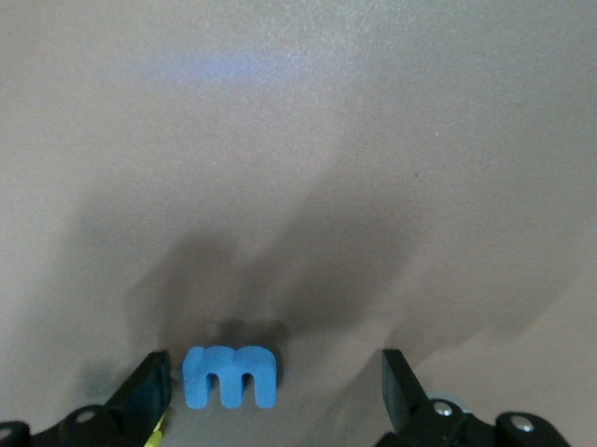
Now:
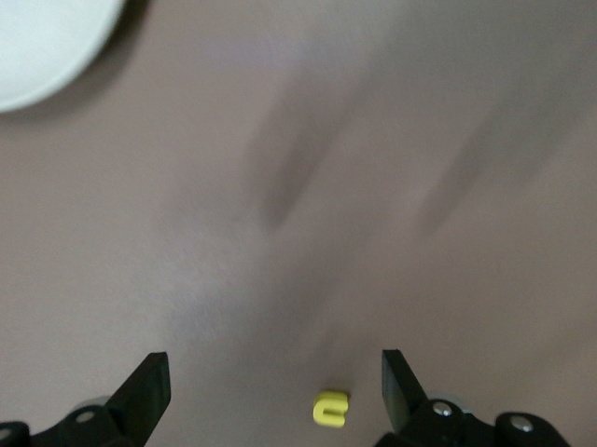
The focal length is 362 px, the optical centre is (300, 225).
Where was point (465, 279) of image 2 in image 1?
[359, 198]
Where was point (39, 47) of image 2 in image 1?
out of view
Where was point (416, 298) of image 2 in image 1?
[276, 229]
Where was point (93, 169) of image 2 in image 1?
out of view
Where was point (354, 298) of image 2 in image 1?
[167, 223]
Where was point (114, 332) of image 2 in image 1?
out of view
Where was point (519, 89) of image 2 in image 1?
out of view
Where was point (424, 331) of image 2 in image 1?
[292, 292]
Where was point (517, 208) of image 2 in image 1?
[447, 63]
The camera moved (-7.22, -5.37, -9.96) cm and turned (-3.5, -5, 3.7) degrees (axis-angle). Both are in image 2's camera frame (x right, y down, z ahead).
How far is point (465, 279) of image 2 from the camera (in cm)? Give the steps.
Same point in image 1: (359, 198)
Lens distortion: small
Without the rotation = (359, 198) rotated by (3.5, 5, -3.7) degrees = (390, 170)
Disparity in y = 170 − 279 = -109 px
Pixels from centre = 170 − 225 = -55 px
Depth = (focal length × move down − pixels from centre × move ahead) / disparity = (362 × (-5.37) − (-55) × (-9.96)) / (-109) = (-1943.94 − 547.8) / (-109) = -2491.74 / (-109) = 22.9 cm
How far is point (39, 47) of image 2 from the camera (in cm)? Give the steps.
Same point in image 1: out of view, so can't triangulate
Depth ≈ 18.8 cm
